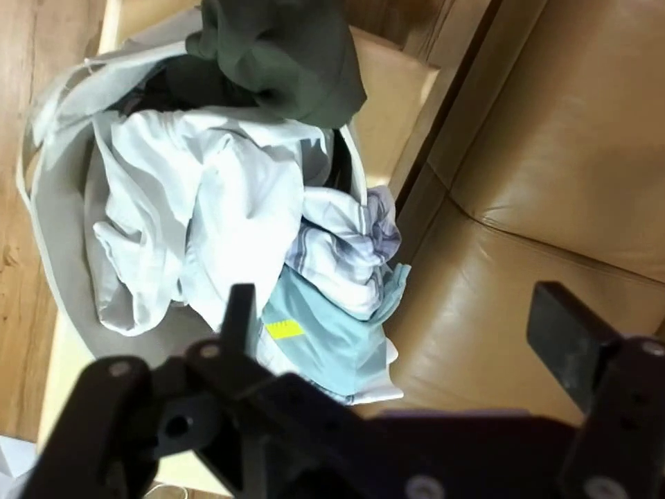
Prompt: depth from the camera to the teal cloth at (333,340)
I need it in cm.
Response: 53.8 cm.

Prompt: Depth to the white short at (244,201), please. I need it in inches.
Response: 19.7 in.

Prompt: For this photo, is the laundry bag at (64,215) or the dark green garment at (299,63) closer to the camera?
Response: The dark green garment.

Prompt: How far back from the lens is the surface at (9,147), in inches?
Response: 49.0 in.

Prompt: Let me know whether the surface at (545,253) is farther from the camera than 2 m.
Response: No.

